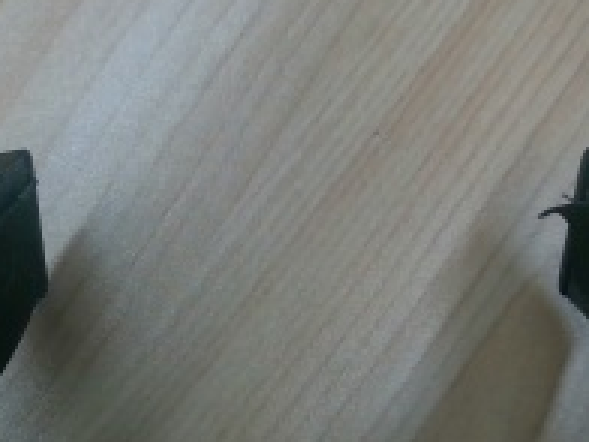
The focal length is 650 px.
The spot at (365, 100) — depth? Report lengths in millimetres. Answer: 116 millimetres.
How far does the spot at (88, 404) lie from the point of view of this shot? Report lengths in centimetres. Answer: 9.7 centimetres.
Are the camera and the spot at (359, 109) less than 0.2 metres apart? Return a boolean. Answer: True
